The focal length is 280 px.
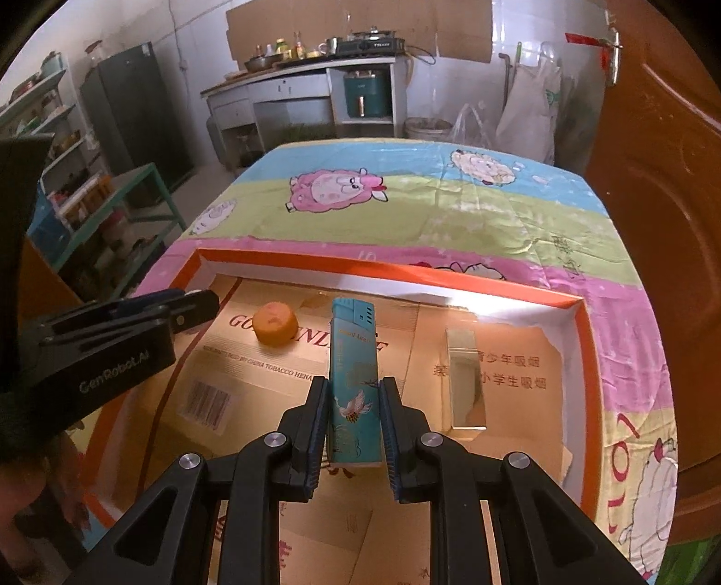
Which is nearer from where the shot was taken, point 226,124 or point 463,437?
point 463,437

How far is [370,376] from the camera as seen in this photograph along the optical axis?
0.123 meters

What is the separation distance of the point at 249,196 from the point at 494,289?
30.8 cm

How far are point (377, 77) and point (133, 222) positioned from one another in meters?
1.915

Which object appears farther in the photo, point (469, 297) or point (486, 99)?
point (486, 99)

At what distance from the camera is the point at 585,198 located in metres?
0.287

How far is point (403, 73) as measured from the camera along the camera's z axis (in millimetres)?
1180

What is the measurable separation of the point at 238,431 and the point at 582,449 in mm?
195

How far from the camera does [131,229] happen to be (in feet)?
4.659

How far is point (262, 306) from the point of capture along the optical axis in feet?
0.672

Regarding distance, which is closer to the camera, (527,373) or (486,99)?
(527,373)

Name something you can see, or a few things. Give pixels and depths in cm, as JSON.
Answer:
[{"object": "orange cap", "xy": [275, 324], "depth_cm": 17.6}, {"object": "teal lighter", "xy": [352, 383], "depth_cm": 12.0}]

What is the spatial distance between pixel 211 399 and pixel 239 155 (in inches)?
79.24

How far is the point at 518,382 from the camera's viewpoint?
145 mm

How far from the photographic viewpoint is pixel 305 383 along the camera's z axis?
0.520 feet

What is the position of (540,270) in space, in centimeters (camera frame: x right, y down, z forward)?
(15.3, -2.1, 20.8)

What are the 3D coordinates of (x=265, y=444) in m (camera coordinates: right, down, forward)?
(-0.028, 0.045, 0.073)

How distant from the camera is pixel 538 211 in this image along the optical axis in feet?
0.869
